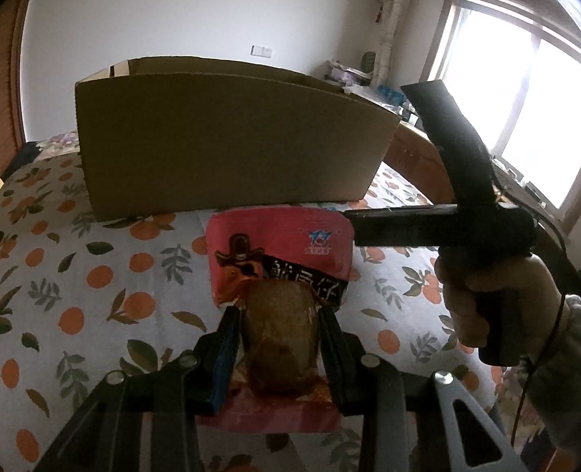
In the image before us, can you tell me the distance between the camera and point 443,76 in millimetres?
1428

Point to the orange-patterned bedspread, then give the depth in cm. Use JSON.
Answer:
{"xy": [80, 289], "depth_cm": 12.4}

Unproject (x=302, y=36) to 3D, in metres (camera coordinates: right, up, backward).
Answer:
(0.120, 1.685, -1.599)

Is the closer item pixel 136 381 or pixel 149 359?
pixel 136 381

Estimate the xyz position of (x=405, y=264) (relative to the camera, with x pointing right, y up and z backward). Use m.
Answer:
(0.123, -0.029, -0.245)

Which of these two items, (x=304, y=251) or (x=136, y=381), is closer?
(x=136, y=381)

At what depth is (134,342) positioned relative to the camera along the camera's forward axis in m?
0.116

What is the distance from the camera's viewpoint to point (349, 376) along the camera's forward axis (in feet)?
0.234

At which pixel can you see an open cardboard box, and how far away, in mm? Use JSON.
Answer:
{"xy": [235, 143], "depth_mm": 187}

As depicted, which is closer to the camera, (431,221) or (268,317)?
(268,317)

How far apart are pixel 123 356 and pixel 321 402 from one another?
0.366 feet

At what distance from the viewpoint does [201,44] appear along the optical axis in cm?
134.7

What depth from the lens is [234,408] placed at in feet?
0.255

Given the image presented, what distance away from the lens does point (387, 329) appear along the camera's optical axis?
175mm

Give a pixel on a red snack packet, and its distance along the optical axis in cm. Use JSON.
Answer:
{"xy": [283, 257], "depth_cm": 12.0}

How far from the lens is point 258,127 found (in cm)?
18.4

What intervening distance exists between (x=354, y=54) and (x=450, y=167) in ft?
8.241

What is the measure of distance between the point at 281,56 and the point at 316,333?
86.98 inches

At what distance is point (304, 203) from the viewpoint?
10.89 inches

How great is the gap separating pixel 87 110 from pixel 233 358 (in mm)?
177
